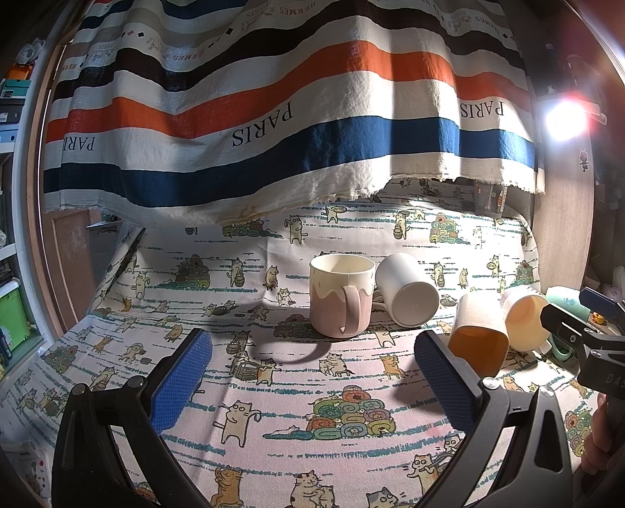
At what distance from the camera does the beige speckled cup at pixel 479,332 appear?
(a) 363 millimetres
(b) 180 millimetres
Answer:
(b)
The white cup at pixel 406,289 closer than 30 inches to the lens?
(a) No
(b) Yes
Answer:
(b)
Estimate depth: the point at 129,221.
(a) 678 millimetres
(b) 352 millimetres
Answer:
(b)
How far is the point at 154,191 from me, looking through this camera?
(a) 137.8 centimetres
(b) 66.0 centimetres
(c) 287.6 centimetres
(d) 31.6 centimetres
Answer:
(d)
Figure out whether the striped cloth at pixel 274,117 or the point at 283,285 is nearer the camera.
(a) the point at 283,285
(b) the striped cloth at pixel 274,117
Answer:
(b)
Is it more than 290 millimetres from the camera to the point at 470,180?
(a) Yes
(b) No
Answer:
(a)
